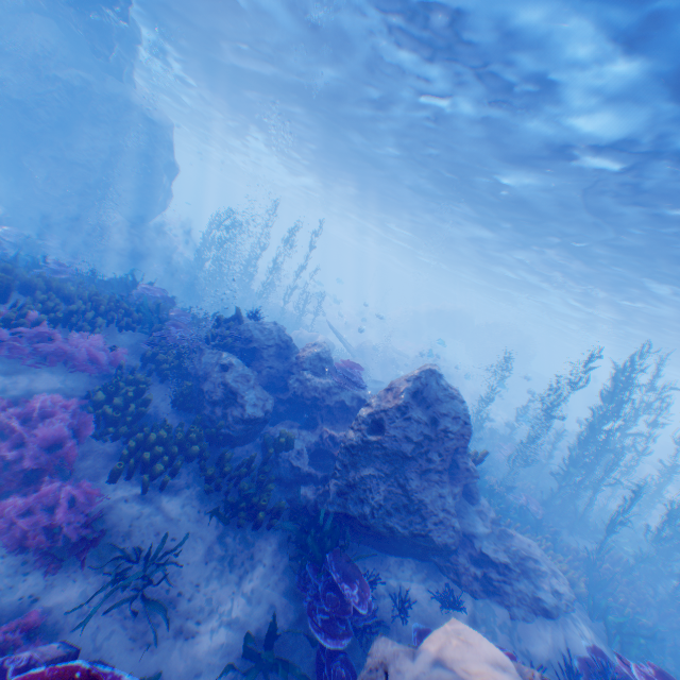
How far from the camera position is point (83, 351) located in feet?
25.9

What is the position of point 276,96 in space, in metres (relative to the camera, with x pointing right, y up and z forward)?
(-3.36, 12.95, 18.06)

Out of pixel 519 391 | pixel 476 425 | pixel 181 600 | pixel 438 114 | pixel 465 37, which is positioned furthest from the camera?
pixel 519 391

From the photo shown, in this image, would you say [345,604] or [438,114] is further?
[438,114]

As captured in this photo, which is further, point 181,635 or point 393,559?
point 393,559

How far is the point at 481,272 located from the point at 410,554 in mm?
33473

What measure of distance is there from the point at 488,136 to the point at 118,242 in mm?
19996

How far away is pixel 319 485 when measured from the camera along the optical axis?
778 cm

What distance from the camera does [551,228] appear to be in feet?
58.2

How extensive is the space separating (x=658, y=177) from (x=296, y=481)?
14081mm

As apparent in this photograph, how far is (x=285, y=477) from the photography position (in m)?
8.16

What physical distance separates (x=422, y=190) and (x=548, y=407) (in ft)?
48.3

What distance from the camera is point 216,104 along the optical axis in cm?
2419

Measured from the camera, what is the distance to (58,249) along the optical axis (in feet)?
59.7

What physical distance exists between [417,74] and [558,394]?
1235 centimetres

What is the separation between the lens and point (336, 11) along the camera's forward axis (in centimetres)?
1028

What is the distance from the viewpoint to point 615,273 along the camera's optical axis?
19422 mm

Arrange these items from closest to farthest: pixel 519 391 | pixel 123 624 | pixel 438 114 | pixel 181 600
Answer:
pixel 123 624 < pixel 181 600 < pixel 438 114 < pixel 519 391

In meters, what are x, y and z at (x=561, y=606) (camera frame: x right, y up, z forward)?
(4.81, -5.78, 7.39)

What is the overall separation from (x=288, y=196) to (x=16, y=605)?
4933 cm

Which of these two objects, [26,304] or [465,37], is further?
[465,37]

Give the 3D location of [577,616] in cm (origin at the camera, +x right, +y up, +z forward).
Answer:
(578, -674, 827)

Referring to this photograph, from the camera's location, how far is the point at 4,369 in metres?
6.80
